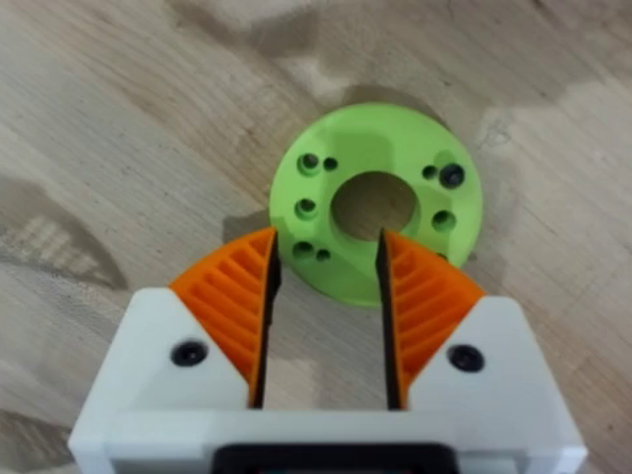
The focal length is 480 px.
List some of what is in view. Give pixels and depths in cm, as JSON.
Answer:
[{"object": "small black screw", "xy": [450, 174], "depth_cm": 19.7}, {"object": "green mounting disc", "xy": [375, 138], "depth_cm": 19.2}]

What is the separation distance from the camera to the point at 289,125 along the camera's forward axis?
208 millimetres

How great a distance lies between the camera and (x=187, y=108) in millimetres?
209

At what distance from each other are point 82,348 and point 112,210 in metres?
0.081

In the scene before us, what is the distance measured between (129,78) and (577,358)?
0.813 ft

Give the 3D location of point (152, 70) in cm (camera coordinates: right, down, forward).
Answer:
(-7.0, -7.1, 20.4)

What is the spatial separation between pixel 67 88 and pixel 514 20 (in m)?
0.189

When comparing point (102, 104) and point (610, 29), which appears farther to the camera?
point (102, 104)

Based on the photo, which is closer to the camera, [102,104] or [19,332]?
[102,104]

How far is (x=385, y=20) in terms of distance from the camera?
19.2 cm

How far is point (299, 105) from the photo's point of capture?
0.205 m

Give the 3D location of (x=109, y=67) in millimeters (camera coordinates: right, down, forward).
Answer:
(-88, -72, 205)

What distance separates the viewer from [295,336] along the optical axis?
244mm

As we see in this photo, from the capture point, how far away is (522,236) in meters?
0.219

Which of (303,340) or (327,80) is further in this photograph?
(303,340)

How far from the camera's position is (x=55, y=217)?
23.0 cm

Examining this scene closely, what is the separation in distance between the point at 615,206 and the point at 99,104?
0.231m

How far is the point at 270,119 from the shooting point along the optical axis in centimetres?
20.8
